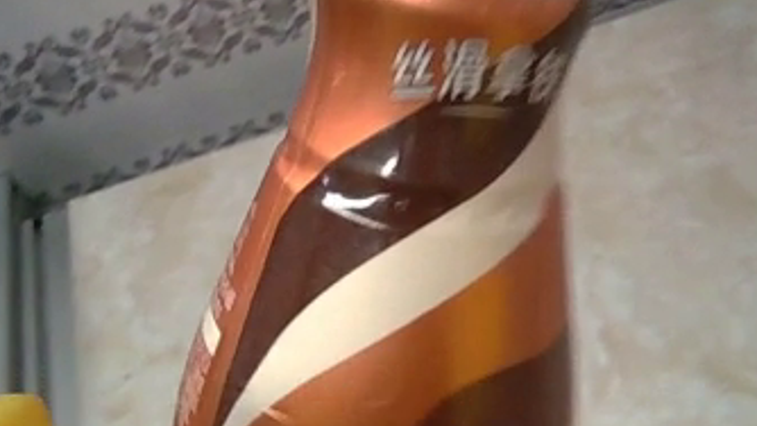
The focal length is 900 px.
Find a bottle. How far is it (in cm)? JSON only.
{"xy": [372, 420], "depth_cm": 10.5}
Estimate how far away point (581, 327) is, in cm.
53.1
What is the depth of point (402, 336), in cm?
10.5
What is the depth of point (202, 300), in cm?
58.6
